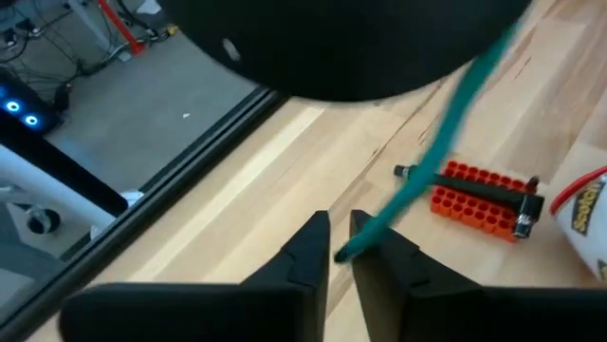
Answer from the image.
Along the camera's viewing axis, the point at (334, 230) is 0.261m out.
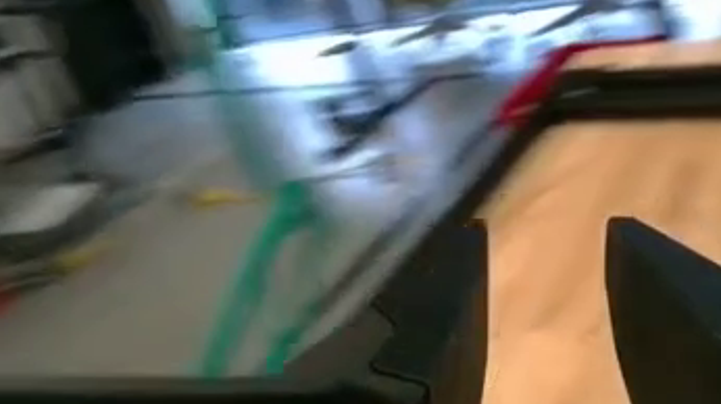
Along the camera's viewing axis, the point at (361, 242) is 2.296m out.
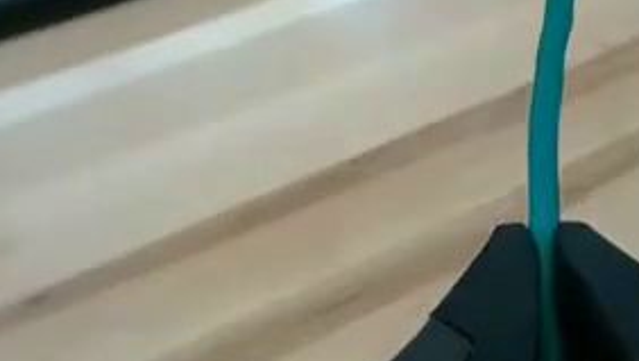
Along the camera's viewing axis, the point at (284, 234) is 0.273m out.
